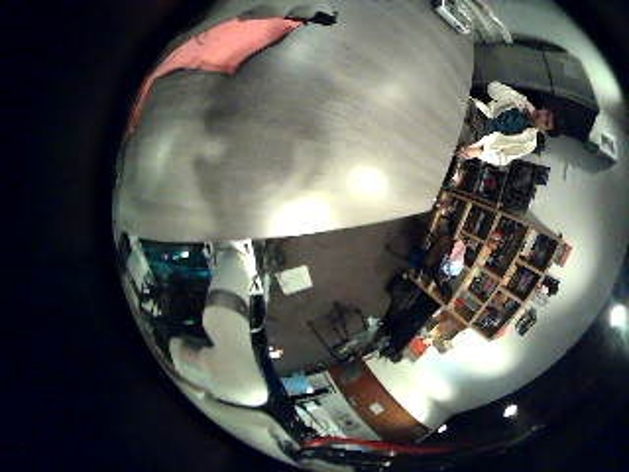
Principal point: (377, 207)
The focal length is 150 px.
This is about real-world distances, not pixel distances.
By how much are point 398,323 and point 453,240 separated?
1.94m

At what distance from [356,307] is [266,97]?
7.466 feet

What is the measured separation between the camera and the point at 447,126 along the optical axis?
1.265ft

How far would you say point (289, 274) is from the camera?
1091mm

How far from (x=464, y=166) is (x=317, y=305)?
2.44 metres

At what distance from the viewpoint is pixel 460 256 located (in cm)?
124.7

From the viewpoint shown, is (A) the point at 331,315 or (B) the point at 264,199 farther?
(A) the point at 331,315

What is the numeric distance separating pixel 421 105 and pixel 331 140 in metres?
0.24

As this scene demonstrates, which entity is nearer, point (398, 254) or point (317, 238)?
point (317, 238)

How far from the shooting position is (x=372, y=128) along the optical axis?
26.6 cm

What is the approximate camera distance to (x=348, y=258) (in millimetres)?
1398

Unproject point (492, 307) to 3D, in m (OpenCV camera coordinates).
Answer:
(1.412, 1.225, 1.275)

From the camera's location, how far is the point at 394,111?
0.905 feet

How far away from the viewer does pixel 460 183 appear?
1799 mm

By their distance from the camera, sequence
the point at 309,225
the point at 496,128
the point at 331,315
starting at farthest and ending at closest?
the point at 331,315
the point at 496,128
the point at 309,225

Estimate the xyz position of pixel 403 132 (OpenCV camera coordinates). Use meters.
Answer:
(0.060, -0.170, 0.309)

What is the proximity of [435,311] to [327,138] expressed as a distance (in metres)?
2.45

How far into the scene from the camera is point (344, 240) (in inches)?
51.14

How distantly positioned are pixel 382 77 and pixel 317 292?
1.69m

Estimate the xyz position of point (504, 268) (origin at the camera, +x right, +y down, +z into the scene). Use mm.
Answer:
(1567, 748, 1374)

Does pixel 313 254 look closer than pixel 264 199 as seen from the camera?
No

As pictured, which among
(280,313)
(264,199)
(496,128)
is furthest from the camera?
(280,313)

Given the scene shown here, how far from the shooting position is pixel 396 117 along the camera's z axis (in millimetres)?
284
